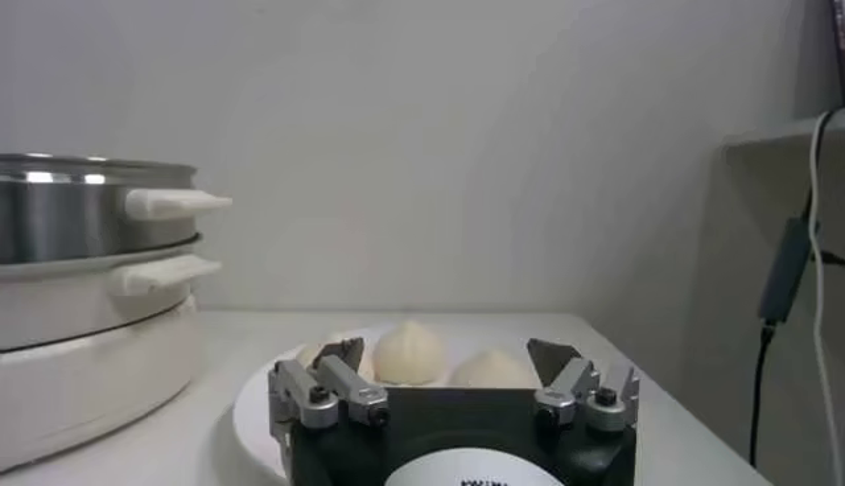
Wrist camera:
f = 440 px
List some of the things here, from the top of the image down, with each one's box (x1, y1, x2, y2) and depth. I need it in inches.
white steamed bun: [372, 321, 446, 386]; 17.0 in
white plate: [232, 322, 553, 479]; 13.3 in

